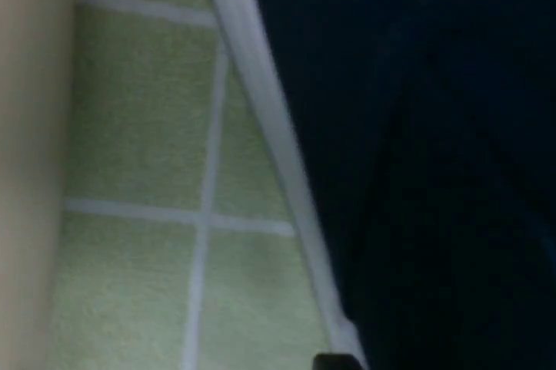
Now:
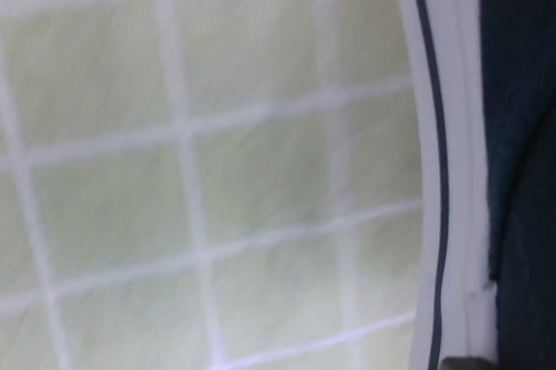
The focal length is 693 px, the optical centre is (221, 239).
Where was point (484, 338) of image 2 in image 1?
moved
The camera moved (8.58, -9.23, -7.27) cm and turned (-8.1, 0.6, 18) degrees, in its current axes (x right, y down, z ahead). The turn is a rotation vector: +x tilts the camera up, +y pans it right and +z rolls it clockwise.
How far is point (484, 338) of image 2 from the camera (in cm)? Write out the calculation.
Match in image 1: it moved, so can't triangulate
Estimated depth ~ 11.0 cm
